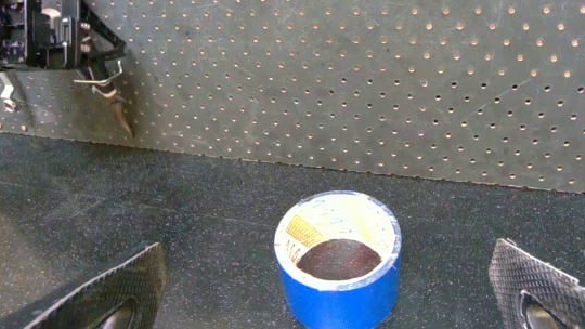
Q1. Compute the lateral displacement of the tape roll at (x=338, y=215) from the center of the fingertips.
A1. 5 millimetres to the right

Q2. How far left/right must the TCP travel to sit in line with the matte black perforated pegboard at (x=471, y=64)?
A2. 123 millimetres to the right

Q3. What's the approach distance from the fingertips to the tape roll?
A3. around 153 millimetres

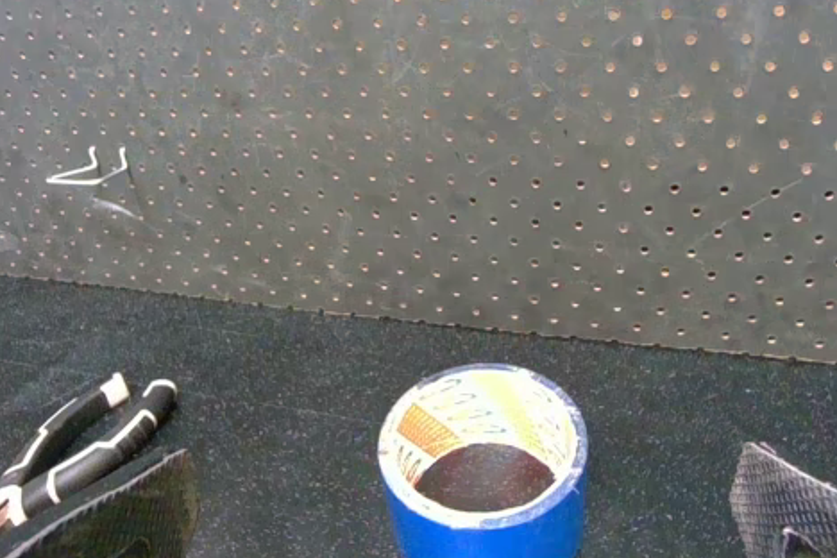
Q4. Compute the lateral displacement of the tape roll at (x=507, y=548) from the center of the fingertips.
A4. 14 millimetres to the right

Q5. How far left/right must the TCP travel to sit in line with the pegboard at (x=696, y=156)?
A5. 121 millimetres to the right

Q6. What's the approach distance from the fingertips to the tape roll?
A6. around 71 millimetres

